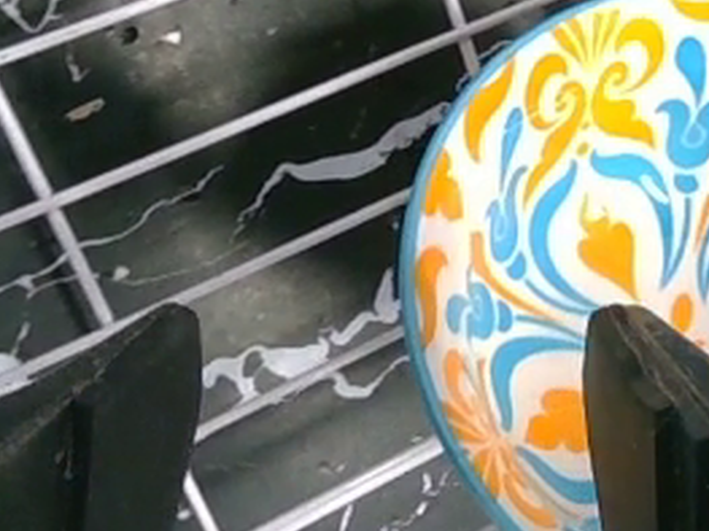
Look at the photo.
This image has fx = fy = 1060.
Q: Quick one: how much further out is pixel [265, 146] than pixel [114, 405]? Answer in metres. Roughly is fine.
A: 0.13
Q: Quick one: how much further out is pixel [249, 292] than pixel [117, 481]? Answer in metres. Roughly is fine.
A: 0.14
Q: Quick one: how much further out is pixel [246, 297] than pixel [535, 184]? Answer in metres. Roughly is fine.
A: 0.04
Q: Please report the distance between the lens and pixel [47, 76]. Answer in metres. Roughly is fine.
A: 0.23
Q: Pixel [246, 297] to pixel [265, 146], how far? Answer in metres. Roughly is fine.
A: 0.04
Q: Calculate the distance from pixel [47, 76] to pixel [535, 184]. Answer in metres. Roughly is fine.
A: 0.10
